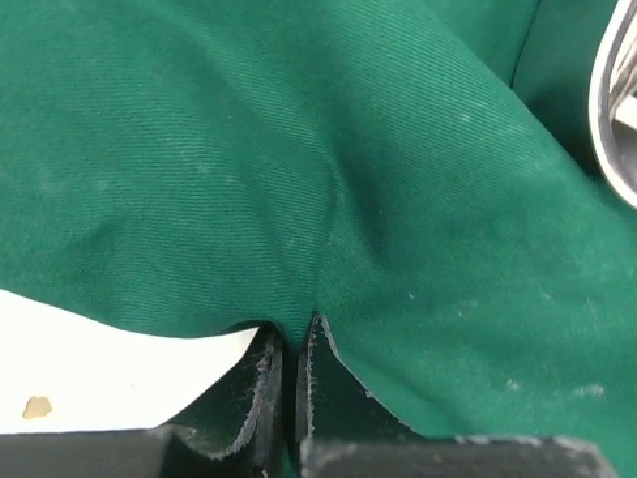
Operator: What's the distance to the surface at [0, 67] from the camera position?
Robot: The depth is 5 inches.
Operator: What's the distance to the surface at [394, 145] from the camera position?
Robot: The depth is 5 inches.
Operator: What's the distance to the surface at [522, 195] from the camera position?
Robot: The depth is 5 inches.
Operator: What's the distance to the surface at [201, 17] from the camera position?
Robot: The depth is 5 inches.
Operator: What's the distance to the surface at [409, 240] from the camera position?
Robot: The depth is 5 inches.
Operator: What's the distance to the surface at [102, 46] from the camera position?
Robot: The depth is 5 inches.
